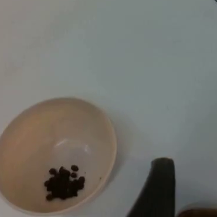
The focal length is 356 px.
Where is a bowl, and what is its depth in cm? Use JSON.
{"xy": [53, 153], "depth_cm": 48.3}
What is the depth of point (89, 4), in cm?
64.3
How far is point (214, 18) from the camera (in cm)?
61.4
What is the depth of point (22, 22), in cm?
62.4
